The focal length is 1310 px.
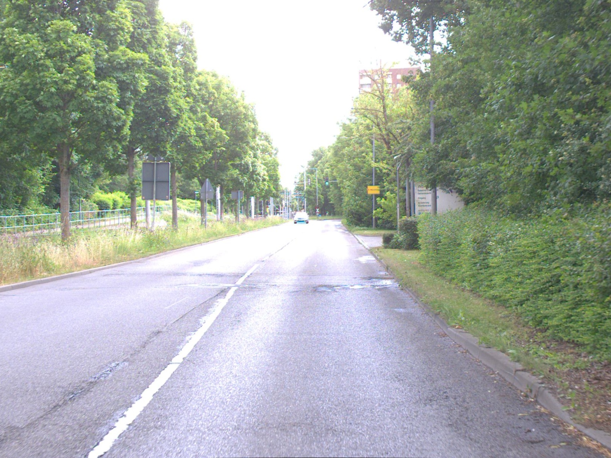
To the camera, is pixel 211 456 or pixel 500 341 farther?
pixel 500 341

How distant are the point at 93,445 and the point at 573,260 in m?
6.61

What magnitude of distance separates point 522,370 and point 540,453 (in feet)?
10.9

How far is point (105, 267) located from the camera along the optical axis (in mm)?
33550

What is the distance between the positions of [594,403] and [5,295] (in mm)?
15184

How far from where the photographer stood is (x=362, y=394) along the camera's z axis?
1108cm

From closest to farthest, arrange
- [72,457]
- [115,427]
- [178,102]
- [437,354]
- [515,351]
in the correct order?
1. [72,457]
2. [115,427]
3. [515,351]
4. [437,354]
5. [178,102]

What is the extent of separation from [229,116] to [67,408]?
63520mm

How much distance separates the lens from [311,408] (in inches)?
405

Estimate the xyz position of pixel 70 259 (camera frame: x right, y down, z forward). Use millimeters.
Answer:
(-5715, 740, 31793)

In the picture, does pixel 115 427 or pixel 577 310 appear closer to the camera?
pixel 115 427

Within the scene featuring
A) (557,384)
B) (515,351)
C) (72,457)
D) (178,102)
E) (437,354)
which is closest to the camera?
(72,457)

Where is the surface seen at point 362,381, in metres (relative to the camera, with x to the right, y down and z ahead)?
(0.52, 1.38, 11.94)

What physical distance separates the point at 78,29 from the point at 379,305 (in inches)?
697

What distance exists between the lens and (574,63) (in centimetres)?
1357

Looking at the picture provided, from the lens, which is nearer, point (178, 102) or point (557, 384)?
point (557, 384)

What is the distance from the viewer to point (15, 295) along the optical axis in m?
23.1

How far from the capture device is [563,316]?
1372cm

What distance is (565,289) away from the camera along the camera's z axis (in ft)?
45.9

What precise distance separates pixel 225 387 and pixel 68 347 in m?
3.71

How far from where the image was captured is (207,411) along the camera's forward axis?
10115mm

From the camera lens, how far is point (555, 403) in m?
10.1

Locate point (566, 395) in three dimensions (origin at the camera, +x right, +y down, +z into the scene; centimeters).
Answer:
(204, 129, 1022)
